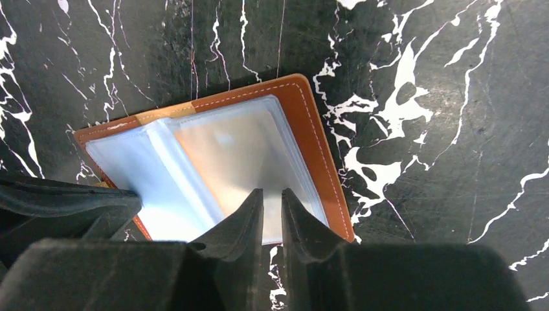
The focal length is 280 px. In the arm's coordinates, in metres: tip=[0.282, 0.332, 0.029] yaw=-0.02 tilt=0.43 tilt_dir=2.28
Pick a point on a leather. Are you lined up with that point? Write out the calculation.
Leather: at (289, 87)
Spot straight below the gripper: (273, 189)
Offset right in the picture ≈ 0.007 m
Offset up in the picture ≈ 0.056 m
Picture right, in the arm's axes = (cos(yaw), sin(yaw)) = (cos(-0.02), sin(-0.02)) = (1.000, -0.020)
Picture up, in the arm's axes = (-sin(yaw), cos(yaw)) = (0.020, 1.000)
Move = offset right × picture right + offset up × picture up = 0.007 × (1.000, -0.020) + 0.056 × (0.020, 1.000) = (0.008, 0.056) m
Target = tip + move = (0.282, 0.332) + (0.008, 0.056) = (0.290, 0.388) m
Length of the move = √(0.008² + 0.056²) = 0.057 m
Lined up (within 0.02 m)? 0.057 ≥ 0.02, so no
